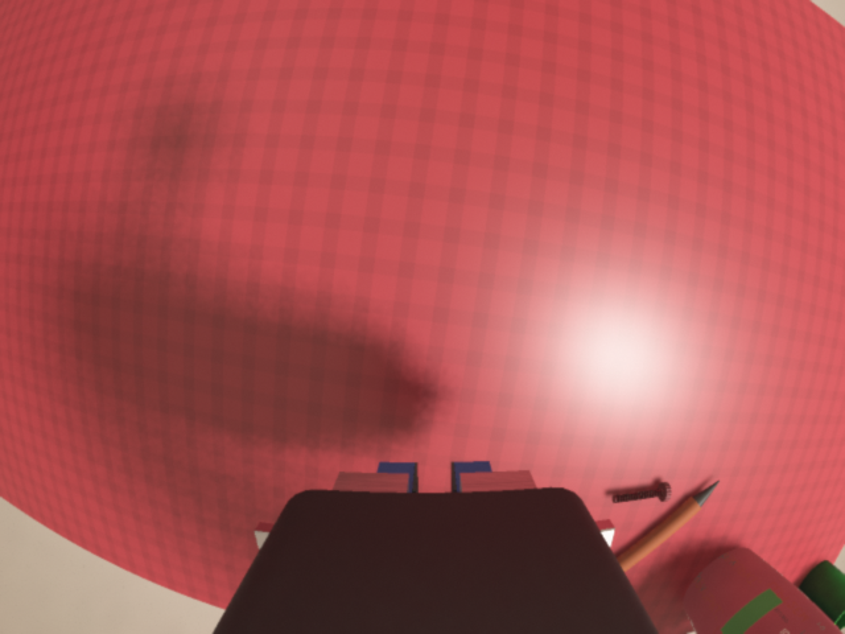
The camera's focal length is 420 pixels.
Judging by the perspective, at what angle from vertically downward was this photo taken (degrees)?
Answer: 8
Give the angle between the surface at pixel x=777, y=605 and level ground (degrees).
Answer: 88
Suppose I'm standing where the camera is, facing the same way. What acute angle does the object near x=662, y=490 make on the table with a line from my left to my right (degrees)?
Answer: 0
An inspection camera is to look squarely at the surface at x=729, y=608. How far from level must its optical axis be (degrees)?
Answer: 4
